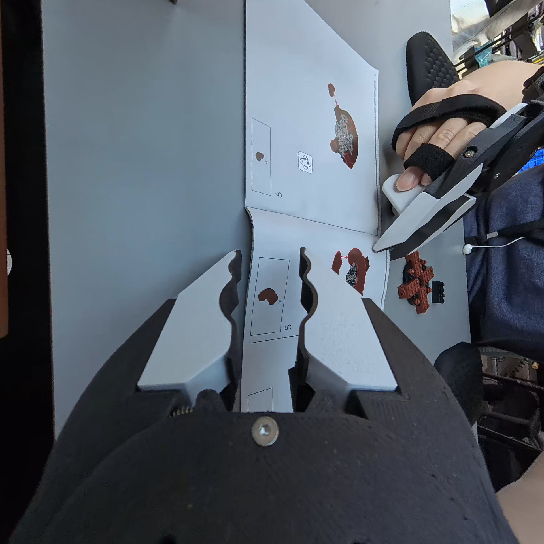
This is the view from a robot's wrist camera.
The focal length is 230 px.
Query: Which would the camera see as farther away: the small black brick at x=437, y=292 or the open instruction booklet at x=309, y=88?
Result: The small black brick is more distant.
Query: In terms of distance from the camera, by what margin does the surface at x=503, y=116 exceed the surface at x=138, y=139?
Result: About 5.4 cm.
Query: Between the surface at x=267, y=280 and the build at x=382, y=248, which is nearer the lens?
Result: the surface at x=267, y=280
